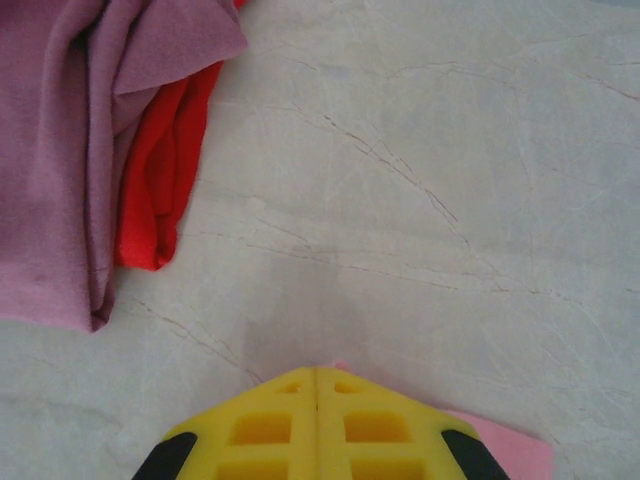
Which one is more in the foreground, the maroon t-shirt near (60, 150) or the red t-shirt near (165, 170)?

That would be the maroon t-shirt.

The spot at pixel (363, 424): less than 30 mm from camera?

No.

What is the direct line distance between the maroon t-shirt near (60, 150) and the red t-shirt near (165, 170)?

approx 4.1 cm

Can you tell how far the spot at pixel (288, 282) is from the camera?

Its depth is about 17.2 cm.

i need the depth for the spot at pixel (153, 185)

15.7 cm, roughly.

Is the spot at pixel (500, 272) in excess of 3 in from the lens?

Yes.

